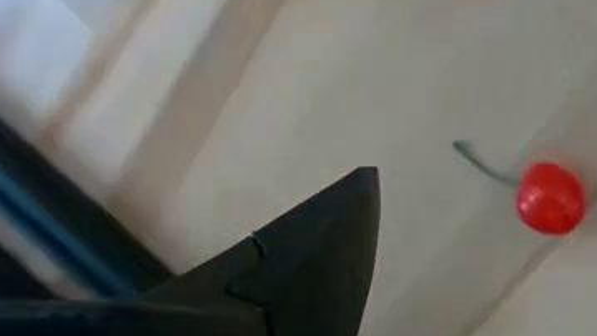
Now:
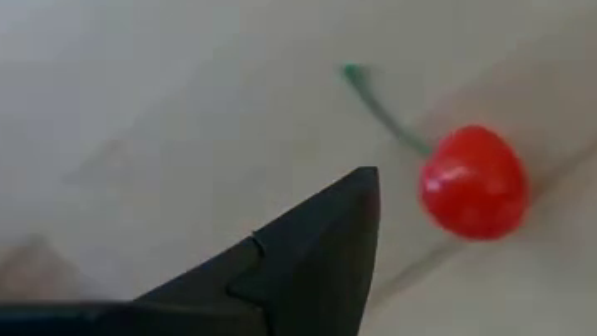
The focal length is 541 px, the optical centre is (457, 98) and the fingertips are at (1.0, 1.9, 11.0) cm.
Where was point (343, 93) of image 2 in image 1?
[456, 159]
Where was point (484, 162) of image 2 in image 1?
[552, 185]
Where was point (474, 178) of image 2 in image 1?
[548, 197]
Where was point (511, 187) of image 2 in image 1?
[574, 198]
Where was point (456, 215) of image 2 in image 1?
[543, 223]
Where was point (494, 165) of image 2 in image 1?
[560, 185]
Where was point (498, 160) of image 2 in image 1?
[561, 182]
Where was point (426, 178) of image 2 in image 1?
[519, 202]
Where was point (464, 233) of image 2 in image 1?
[551, 234]
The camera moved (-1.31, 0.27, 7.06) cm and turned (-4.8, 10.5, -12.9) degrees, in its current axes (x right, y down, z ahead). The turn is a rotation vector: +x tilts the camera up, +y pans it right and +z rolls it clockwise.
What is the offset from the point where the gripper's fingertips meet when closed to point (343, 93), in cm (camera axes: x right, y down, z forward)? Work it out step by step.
Match in image 1: (456, 159)
Lens distortion: small
Corrected for the turn = (456, 159) rotated by (4.8, -10.5, 12.9) degrees = (348, 101)
Parallax in y = 101 - 93 = 8 px, too small to triangulate
Estimated depth ≈ 13.2 cm
Right of the camera = (x - centre x) × depth / focal length = (343 - 457) × 13.2 / 541 = -2.8 cm
Down from the camera = (y - centre y) × depth / focal length = (93 - 98) × 13.2 / 541 = -0.1 cm
Offset = (right, down, depth) - fingertips = (-2.8, -0.1, 13.2) - (1.0, 1.9, 11.0) = (-3.8, -2.0, 2.2) cm
Between the fingers? no
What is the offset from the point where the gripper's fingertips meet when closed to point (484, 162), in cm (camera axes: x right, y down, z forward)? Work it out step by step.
Match in image 1: (552, 185)
Lens distortion: small
Corrected for the turn = (552, 185) rotated by (4.8, -10.5, 12.9) degrees = (436, 146)
Parallax in x = 436 - 484 = -48 px
Pixels from centre = 436 - 457 = -21 px
Depth = (focal length × move right - pixels from centre × move ahead) / parallax = (541 × (-1.31) - (-21) × 7.06) / (-48) = (-708.71 - (-148.26)) / (-48) = -560.45 / (-48) = 11.7 cm
Right of the camera = (x - centre x) × depth / focal length = (484 - 457) × 11.7 / 541 = 0.6 cm
Down from the camera = (y - centre y) × depth / focal length = (162 - 98) × 11.7 / 541 = 1.4 cm
Offset = (right, down, depth) - fingertips = (0.6, 1.4, 11.7) - (1.0, 1.9, 11.0) = (-0.4, -0.5, 0.7) cm
Between the fingers? maybe
